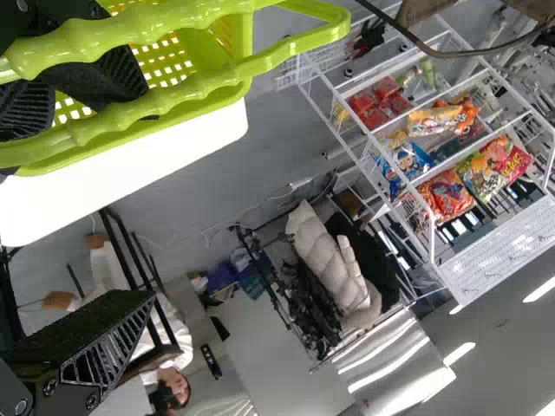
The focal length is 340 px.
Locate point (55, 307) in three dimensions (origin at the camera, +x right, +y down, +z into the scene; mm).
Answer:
(-1217, 564, 1851)

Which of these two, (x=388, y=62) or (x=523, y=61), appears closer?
(x=388, y=62)

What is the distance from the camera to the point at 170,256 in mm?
3244

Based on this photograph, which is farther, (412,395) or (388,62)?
(412,395)

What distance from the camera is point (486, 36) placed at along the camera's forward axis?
9.123ft

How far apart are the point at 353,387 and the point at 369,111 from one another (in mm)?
2904

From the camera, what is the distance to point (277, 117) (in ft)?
7.51

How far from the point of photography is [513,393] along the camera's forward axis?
3265 mm

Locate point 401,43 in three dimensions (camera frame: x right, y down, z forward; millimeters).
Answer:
(826, -1064, 2231)

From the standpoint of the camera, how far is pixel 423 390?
343.0 centimetres

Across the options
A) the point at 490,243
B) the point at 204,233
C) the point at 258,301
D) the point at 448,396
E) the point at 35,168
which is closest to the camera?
the point at 35,168

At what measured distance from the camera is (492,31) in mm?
2710

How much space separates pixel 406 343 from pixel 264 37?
3.25 meters

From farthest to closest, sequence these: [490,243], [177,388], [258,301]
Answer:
[258,301], [177,388], [490,243]

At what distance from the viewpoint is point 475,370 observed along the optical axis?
417.8cm

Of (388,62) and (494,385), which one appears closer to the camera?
(388,62)

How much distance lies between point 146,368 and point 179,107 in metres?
1.57

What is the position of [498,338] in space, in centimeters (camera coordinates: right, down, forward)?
(305.9, 185.1, 465.8)

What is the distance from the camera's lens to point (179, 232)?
2940 mm

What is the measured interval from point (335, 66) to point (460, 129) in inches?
30.06

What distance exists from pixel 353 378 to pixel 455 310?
484.4 centimetres

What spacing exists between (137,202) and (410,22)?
6.101 ft

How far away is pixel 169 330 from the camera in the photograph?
6.301 feet
